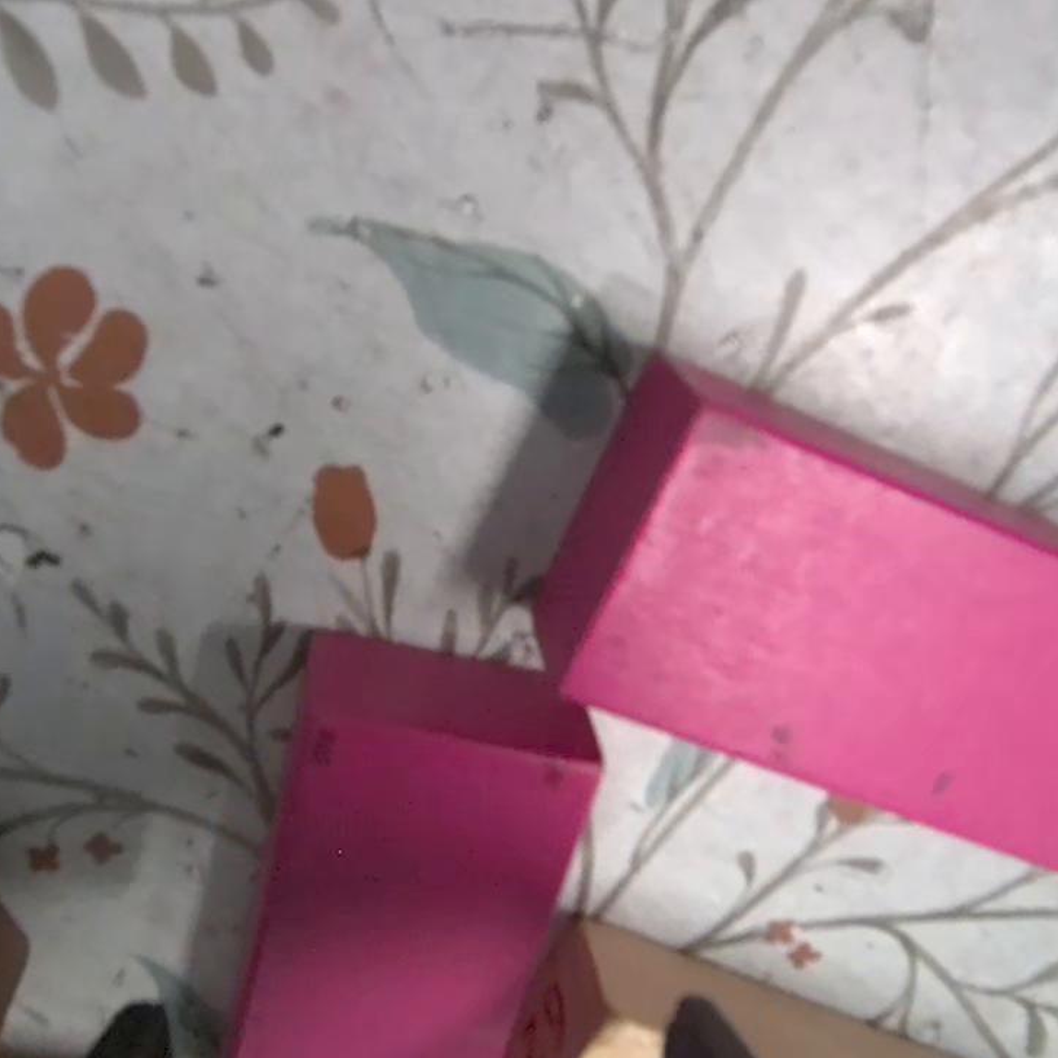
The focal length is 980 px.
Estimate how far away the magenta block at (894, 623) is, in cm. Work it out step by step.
Actual size ≈ 2.9 cm
Endpoints: (822, 788), (955, 485)
Size in the image = √((955 - 822)² + (788 - 485)²) = 331 px
Depth = focal length × actual size / size in the image = 980 × 2.9 / 331 = 8.6 cm
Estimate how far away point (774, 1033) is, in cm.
11.4
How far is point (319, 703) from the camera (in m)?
0.09
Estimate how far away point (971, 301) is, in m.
0.09
